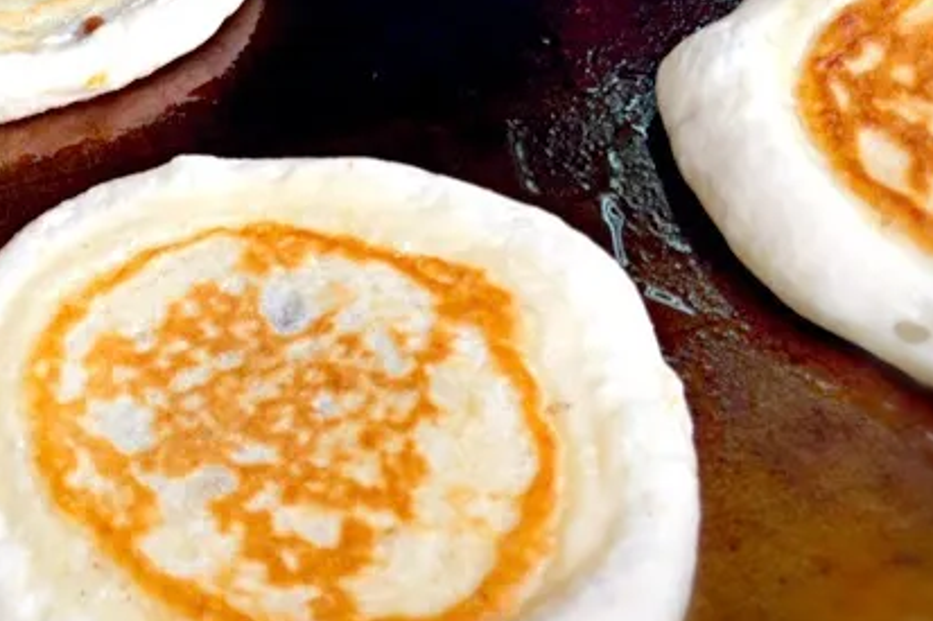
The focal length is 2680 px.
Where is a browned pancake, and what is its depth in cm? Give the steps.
Position in the image: (301, 439)
Opposite edges: (30, 357), (554, 520)
Apparent size = √((554 - 30)² + (520 - 357)²) = 549 px
Physical size ≈ 7.9 cm
Depth = focal length × physical size / apparent size = 2680 × 7.9 / 549 = 38.6 cm
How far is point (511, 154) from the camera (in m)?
0.44
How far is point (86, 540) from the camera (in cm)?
37.7
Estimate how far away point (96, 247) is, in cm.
41.4
